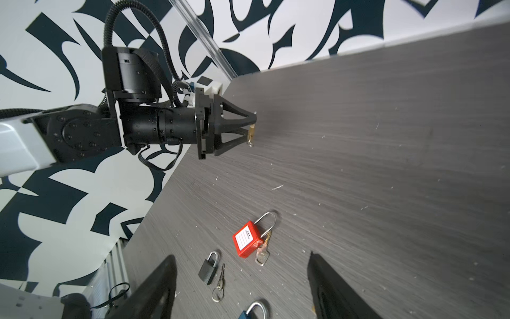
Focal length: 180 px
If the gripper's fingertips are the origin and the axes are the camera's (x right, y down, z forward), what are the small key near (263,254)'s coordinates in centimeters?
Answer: (3.3, 9.4, 20.1)
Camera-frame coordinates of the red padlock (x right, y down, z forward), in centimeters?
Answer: (0.6, 12.4, 30.7)
